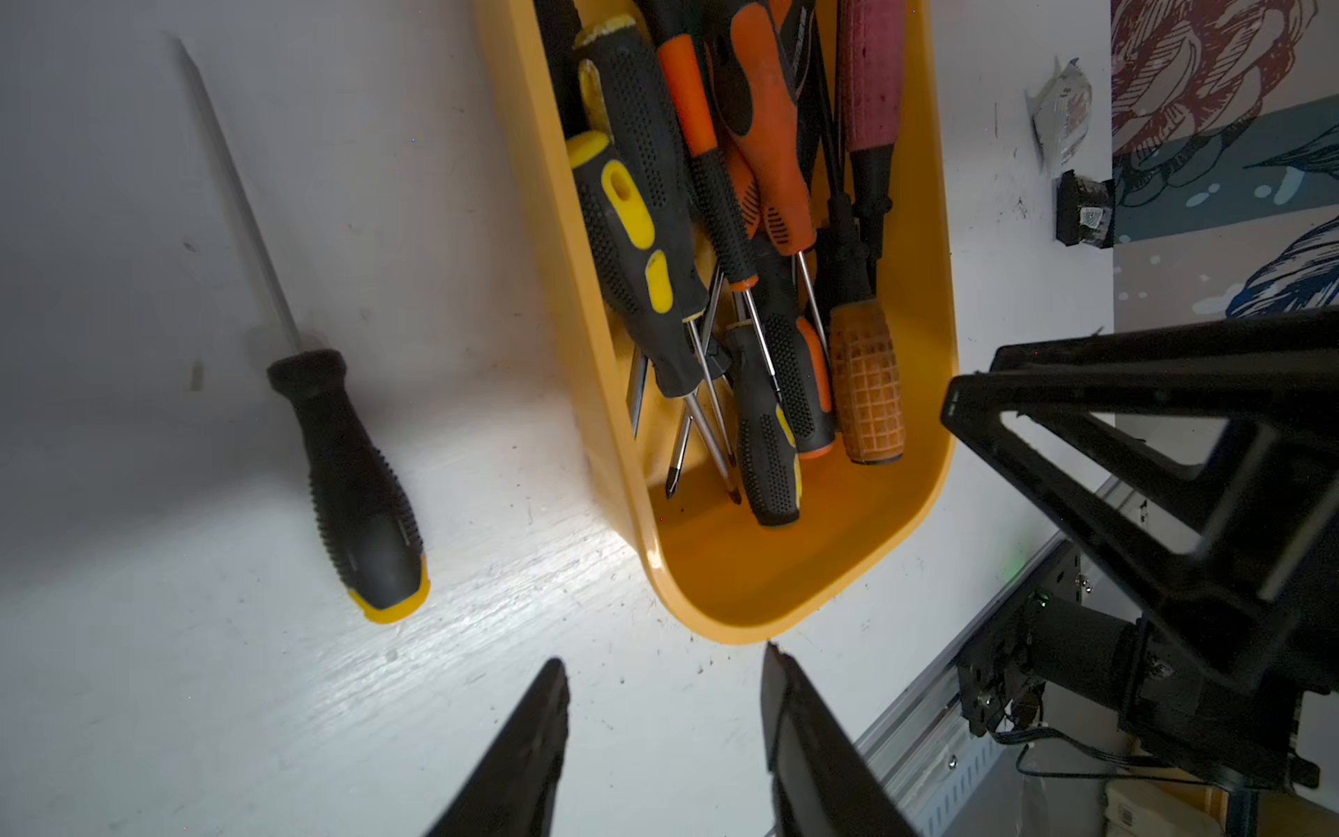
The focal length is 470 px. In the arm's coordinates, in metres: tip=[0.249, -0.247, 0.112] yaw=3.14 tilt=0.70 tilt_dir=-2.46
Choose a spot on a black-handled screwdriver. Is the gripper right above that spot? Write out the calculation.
Black-handled screwdriver: at (365, 515)
Going straight down, the gripper lands at: (526, 542)
Offset right in the picture ≈ -0.050 m
Offset up in the picture ≈ 0.022 m
Picture right, in the arm's axes = (cos(yaw), sin(yaw)) = (cos(3.14), sin(3.14)) = (-1.000, 0.002)
Picture up, in the arm's axes = (-sin(yaw), cos(yaw)) = (-0.002, -1.000)
Move = offset right · picture right + offset up · picture up = -0.050 · (-1.000, 0.002) + 0.022 · (-0.002, -1.000) = (0.050, -0.022) m
New position = tip + move = (0.249, -0.247) + (0.050, -0.022) = (0.299, -0.269) m
Length of the move = √(0.050² + (-0.022)²) = 0.055 m
Lined up (within 0.02 m)? 0.055 ≥ 0.02, so no
